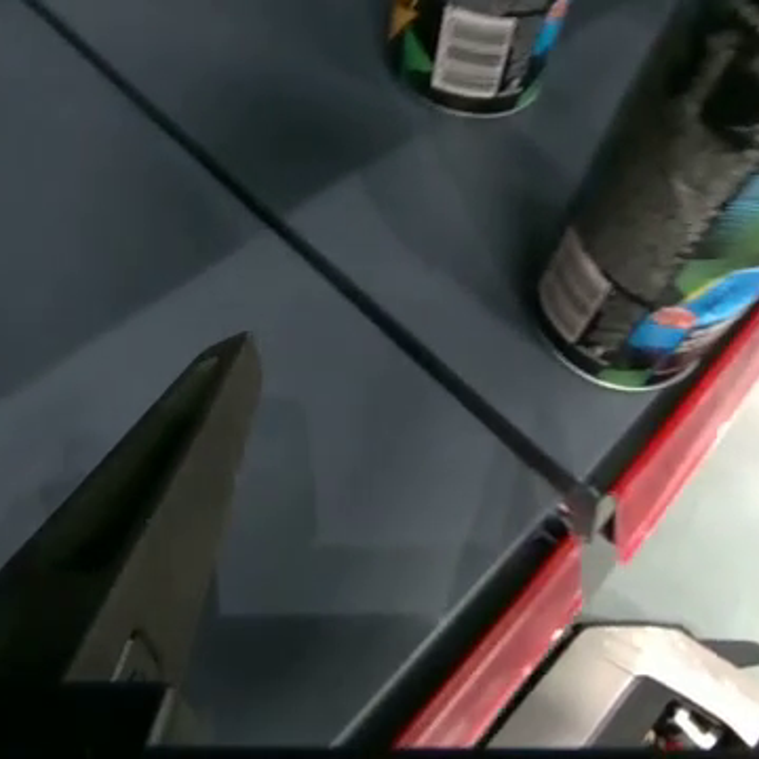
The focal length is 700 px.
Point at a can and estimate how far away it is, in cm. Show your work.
Location: (469, 45)
Endpoints: (388, 57), (549, 57)
Apparent size = 549 - 388 = 161 px
Actual size ≈ 6.4 cm
Distance = focal length * actual size / apparent size = 700 * 6.4 / 161 = 27.8 cm
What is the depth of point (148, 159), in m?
0.242
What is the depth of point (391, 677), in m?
0.181
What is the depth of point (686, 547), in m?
1.217
